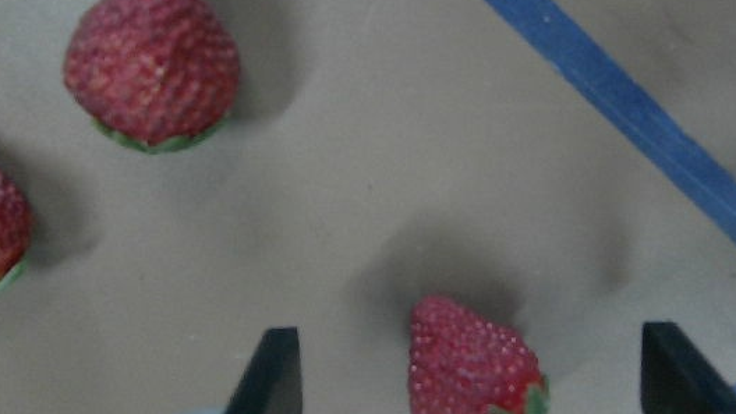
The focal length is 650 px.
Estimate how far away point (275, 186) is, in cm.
15.3
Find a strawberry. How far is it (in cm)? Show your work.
Position in the image: (477, 384)
Endpoints: (409, 371), (540, 371)
Span in the image = 540 - 409 = 131 px
Physical span ≈ 3.1 cm
Depth = focal length · physical span / span in the image = 650 · 3.1 / 131 = 15.4 cm
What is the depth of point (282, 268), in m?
0.16
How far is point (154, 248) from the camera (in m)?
0.16
